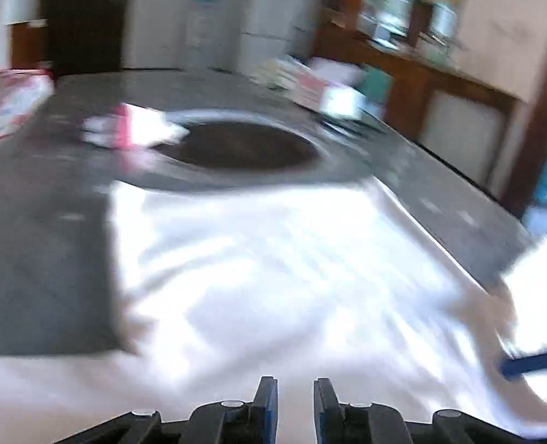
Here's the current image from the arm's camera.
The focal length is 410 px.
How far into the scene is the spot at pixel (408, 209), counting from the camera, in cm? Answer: 44.6
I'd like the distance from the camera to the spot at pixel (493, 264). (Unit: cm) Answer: 37.1
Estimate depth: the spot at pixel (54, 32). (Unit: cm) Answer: 361.7
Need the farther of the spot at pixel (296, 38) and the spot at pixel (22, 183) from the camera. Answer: spot at pixel (296, 38)
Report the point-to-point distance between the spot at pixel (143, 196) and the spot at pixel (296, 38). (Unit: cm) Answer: 436.3
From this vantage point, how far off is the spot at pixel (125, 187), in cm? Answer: 34.7
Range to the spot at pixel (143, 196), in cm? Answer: 35.1
